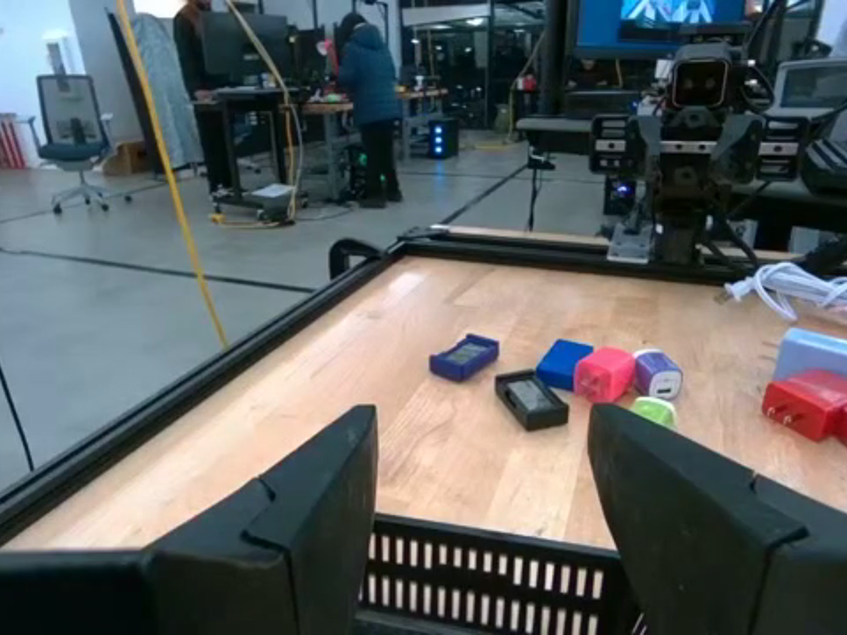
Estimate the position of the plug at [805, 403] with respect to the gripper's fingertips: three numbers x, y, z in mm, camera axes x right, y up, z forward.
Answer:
(259, -37, 294)
